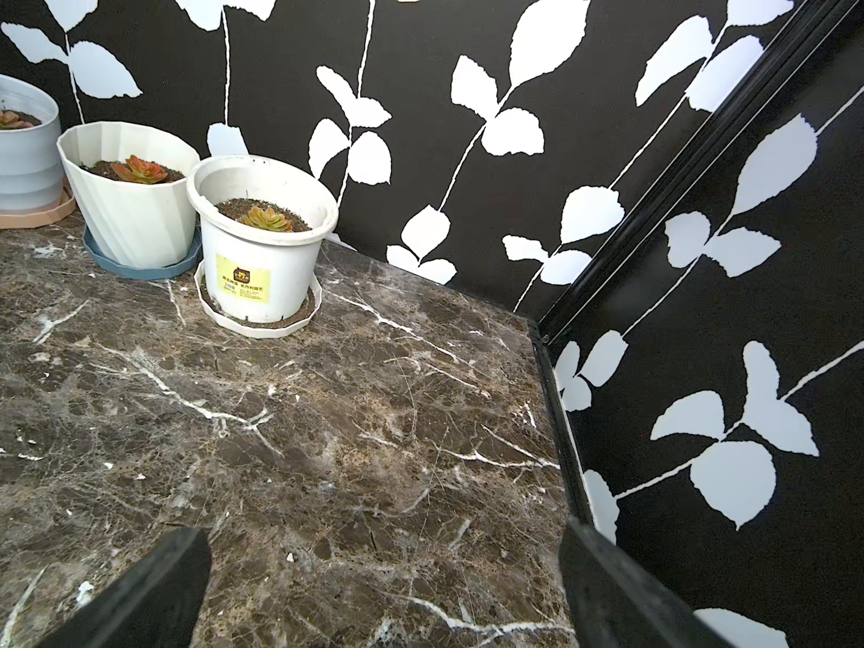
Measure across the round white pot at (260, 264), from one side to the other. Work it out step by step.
Real size ≈ 15.4 cm
Edge pixels: (203, 247), (336, 221)
Apparent size = √((336 - 203)² + (247 - 221)²) = 136 px
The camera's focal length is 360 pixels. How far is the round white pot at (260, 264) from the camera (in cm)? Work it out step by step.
Depth = focal length × real size / apparent size = 360 × 15.4 / 136 = 40.8 cm
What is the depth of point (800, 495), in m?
0.323
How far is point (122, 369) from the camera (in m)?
0.380
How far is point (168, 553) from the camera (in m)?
0.080
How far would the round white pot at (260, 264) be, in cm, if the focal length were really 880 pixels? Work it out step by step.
Depth = focal length × real size / apparent size = 880 × 15.4 / 136 = 99.6 cm
